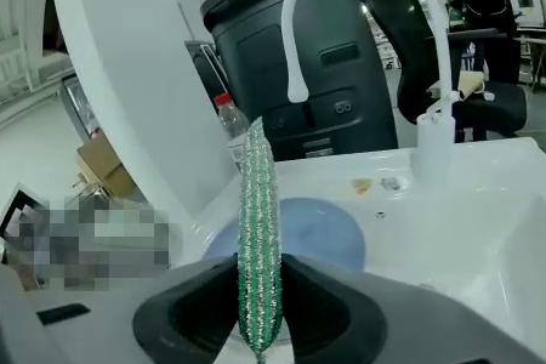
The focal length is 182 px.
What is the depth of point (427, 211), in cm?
21.0
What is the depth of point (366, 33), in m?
0.435
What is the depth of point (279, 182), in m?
0.406
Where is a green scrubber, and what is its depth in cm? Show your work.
Pixel: (256, 216)
Edge pixels: (239, 243), (279, 242)
Apparent span = √((279 − 239)² + (243 − 242)²) = 40 px
Actual span ≈ 2.1 cm
Distance = focal length × actual span / apparent span = 182 × 2.1 / 40 = 9.6 cm
